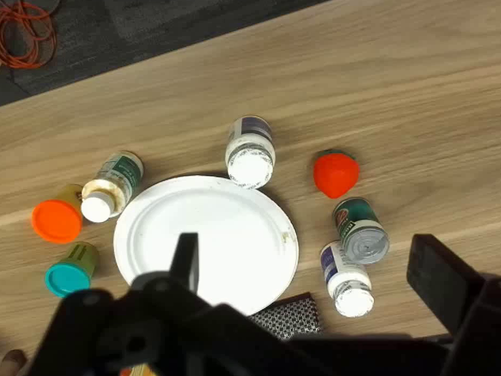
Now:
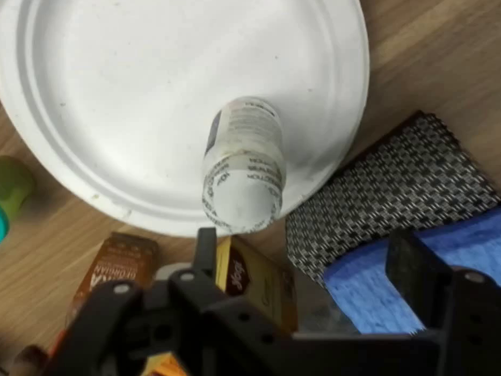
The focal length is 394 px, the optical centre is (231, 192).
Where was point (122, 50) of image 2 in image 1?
[187, 225]
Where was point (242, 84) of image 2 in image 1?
[236, 257]
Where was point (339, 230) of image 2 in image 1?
hidden
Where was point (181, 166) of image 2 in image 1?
hidden
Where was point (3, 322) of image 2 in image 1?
[8, 329]
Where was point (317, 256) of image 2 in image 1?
hidden
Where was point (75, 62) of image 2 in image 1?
[160, 221]
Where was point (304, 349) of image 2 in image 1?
on the gripper
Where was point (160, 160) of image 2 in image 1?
hidden
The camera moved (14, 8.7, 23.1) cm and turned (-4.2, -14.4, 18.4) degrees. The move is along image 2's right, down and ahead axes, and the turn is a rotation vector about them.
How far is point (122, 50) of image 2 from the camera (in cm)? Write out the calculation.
Same point in image 1: (187, 225)
Lens distortion: small
Corrected for the turn = (187, 225) rotated by (4.2, 14.4, -18.4) degrees = (293, 193)
Shift in x = 293 − 122 = 171 px
Pixels from centre = 293 − 231 = 62 px
Depth = (focal length × move right − pixels from centre × move ahead) / shift = (394 × 14 − 62 × 23.1) / 171 = (5516 − 1432.2) / 171 = 4083.8 / 171 = 23.9 cm
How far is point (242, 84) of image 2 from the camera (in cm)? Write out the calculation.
Same point in image 1: (236, 257)
Lens distortion: small
Corrected for the turn = (236, 257) rotated by (4.2, 14.4, -18.4) degrees = (352, 209)
Shift in y = 209 − 84 = 125 px
Pixels from centre = 209 − 192 = 17 px
Depth = (focal length × move down − pixels from centre × move ahead) / shift = (394 × 8.7 − 17 × 23.1) / 125 = (3427.8 − 392.7) / 125 = 3035.1 / 125 = 24.3 cm
